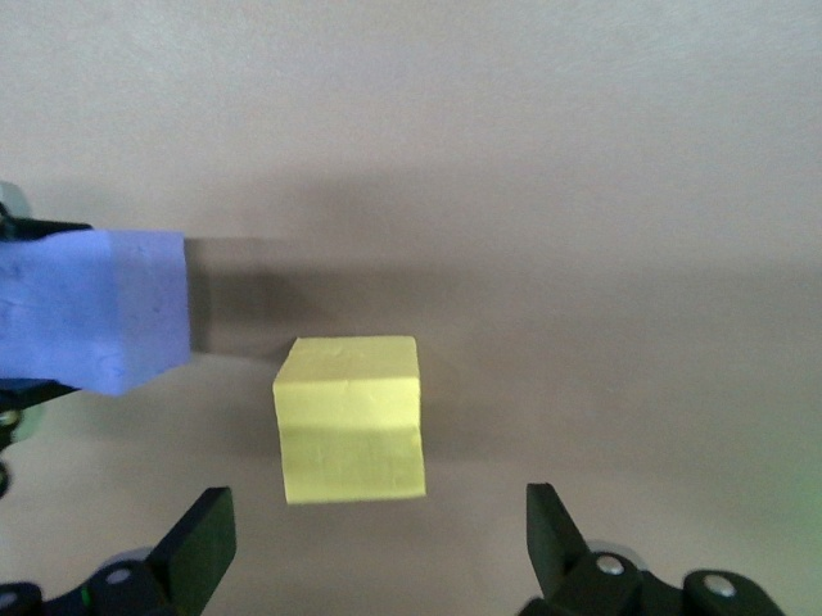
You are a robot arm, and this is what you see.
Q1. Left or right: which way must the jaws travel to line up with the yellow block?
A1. Left

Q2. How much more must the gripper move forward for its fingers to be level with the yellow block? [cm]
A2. 2.9 centimeters

